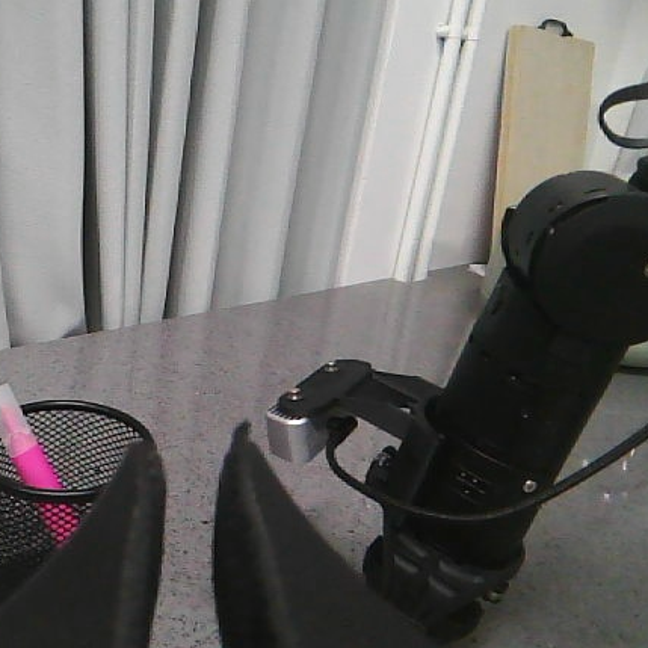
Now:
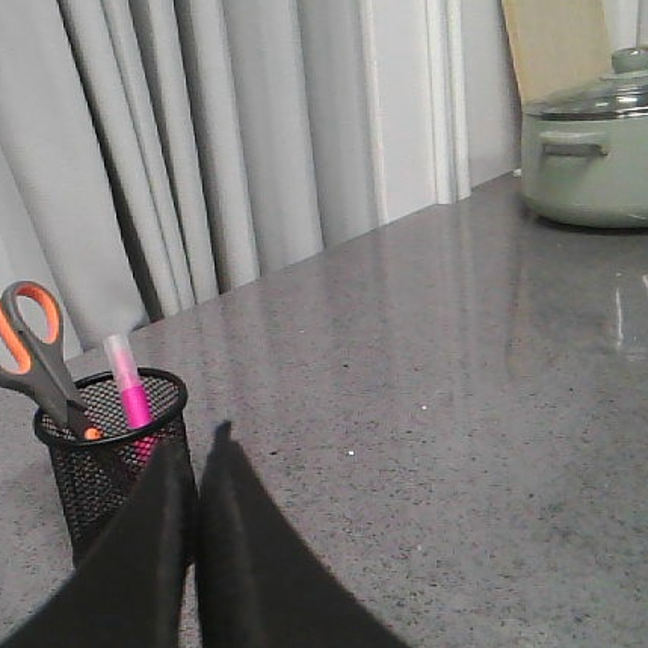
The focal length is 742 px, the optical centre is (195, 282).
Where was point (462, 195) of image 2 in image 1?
[418, 277]
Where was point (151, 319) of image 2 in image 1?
[89, 328]
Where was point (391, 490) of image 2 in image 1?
hidden
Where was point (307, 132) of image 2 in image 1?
[293, 177]
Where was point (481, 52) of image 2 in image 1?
[470, 143]
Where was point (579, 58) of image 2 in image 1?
[554, 173]
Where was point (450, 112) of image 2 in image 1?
[429, 194]
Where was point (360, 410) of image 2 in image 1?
[299, 491]
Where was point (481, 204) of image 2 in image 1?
[432, 291]
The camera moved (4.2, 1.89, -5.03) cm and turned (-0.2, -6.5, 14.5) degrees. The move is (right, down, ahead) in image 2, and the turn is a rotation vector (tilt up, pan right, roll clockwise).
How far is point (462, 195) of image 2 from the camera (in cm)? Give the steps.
In image 1: (418, 277)
Lens distortion: small
Corrected for the turn = (418, 277) rotated by (0.2, 6.5, -14.5) degrees = (503, 205)
Shift in x = 503 - 462 = 41 px
Pixels from centre = 503 - 195 = 308 px
Depth = (focal length * move right - pixels from centre * move ahead) / shift = (742 * 4.2 - 308 * (-5.03)) / 41 = (3116.4 - (-1549.24)) / 41 = 4665.64 / 41 = 113.8 cm
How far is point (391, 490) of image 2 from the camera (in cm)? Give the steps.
In image 1: hidden, so can't triangulate
Depth by eye: about 47.0 cm
